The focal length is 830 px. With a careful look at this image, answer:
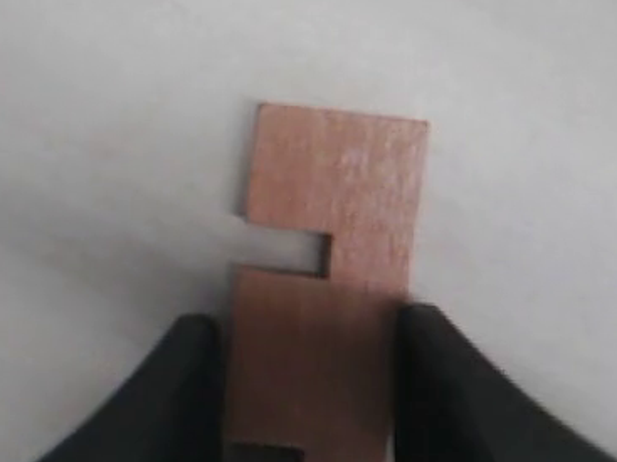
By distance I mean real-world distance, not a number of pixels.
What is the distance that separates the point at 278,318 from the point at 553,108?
5.1 cm

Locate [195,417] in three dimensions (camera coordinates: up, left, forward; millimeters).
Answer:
(-21, 13, 95)

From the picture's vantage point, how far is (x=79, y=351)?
0.402ft

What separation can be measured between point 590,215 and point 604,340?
0.019 metres

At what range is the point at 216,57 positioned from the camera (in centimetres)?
11.9

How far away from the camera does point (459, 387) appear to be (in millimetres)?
93

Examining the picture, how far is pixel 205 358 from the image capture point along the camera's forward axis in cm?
10.3

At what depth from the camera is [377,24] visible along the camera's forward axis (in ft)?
0.394

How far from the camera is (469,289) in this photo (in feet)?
0.415

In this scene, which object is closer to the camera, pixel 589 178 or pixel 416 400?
pixel 416 400

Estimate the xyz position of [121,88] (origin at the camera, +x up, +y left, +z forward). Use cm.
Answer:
(2.1, 2.7, 11.8)

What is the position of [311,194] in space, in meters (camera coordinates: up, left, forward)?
(0.005, 0.000, 0.116)

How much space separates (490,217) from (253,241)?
3.6cm

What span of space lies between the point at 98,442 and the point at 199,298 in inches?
1.70

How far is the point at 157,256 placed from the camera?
0.122m

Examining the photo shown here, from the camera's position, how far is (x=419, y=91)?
0.122 metres

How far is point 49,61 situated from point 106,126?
0.040 feet

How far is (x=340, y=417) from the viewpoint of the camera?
12.0 cm

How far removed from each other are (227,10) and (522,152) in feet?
0.158
